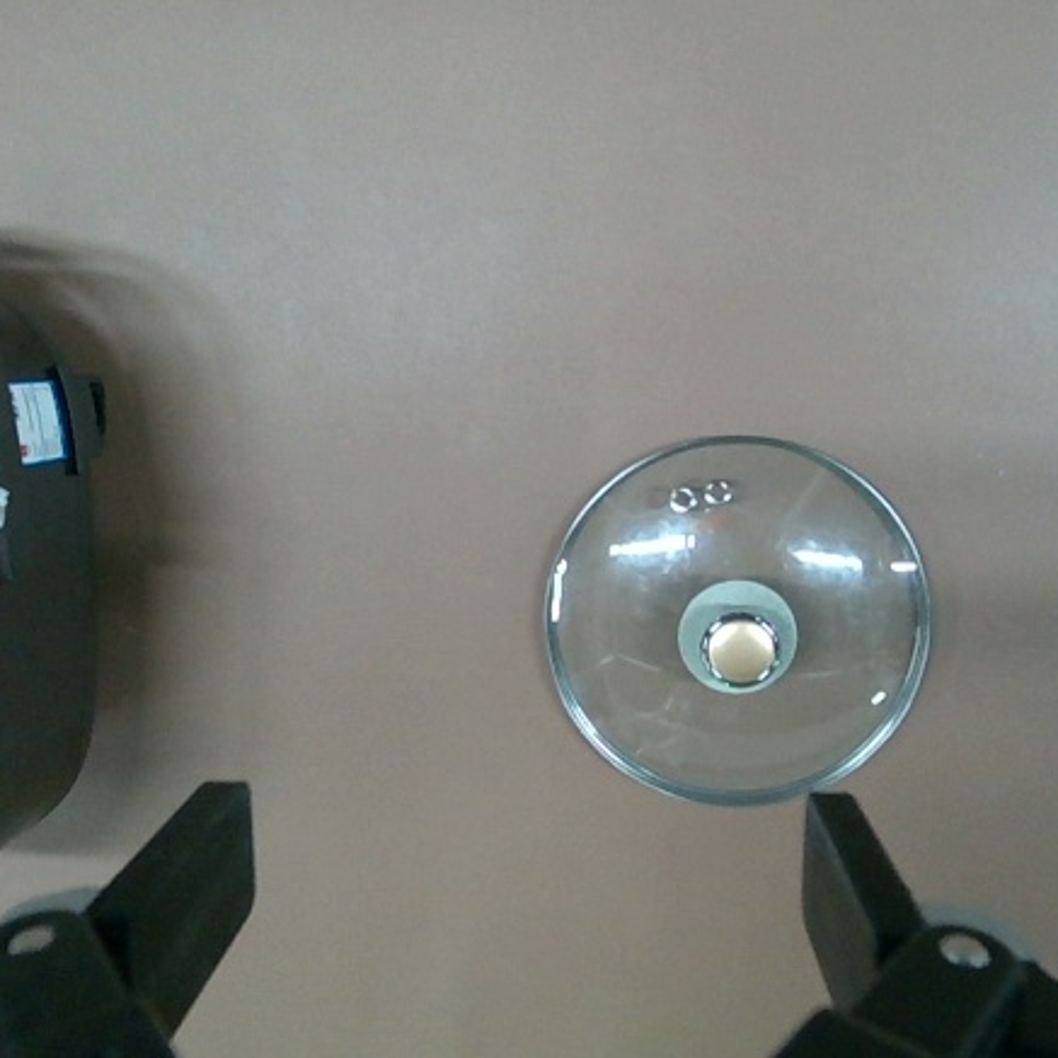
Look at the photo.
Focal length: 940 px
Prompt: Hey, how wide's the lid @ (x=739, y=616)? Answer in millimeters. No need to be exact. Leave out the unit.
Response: 240

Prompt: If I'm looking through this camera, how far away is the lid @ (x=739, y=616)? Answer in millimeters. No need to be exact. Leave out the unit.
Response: 550

